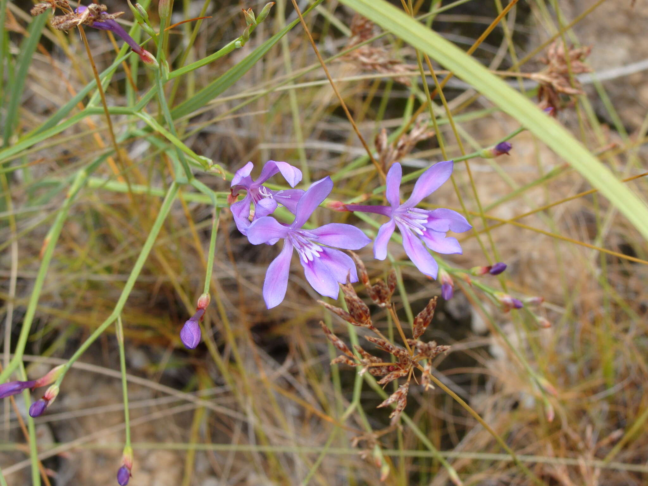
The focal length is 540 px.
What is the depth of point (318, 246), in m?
0.113
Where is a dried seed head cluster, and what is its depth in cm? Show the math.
Location: (398, 352)
Opposite edges: (352, 252), (424, 388)
Size in pixels = sqrt((424 - 352)^2 + (388 - 252)^2) = 154 px
True size: about 3.2 cm
Depth = focal length * true size / size in pixels = 540 * 3.2 / 154 = 11.2 cm
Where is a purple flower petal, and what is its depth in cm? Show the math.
Location: (277, 277)
Opposite edges: (269, 308), (286, 240)
Size in pixels = sqrt((286 - 269)^2 + (308 - 240)^2) = 70 px
True size: about 1.4 cm
Depth = focal length * true size / size in pixels = 540 * 1.4 / 70 = 10.8 cm
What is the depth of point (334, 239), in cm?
10.7
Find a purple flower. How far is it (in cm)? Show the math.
Location: (308, 248)
Opposite edges: (263, 287), (341, 223)
Size in pixels = sqrt((341 - 263)^2 + (287 - 223)^2) = 101 px
True size: about 2.0 cm
Depth = focal length * true size / size in pixels = 540 * 2.0 / 101 = 10.7 cm
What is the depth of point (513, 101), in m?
0.074
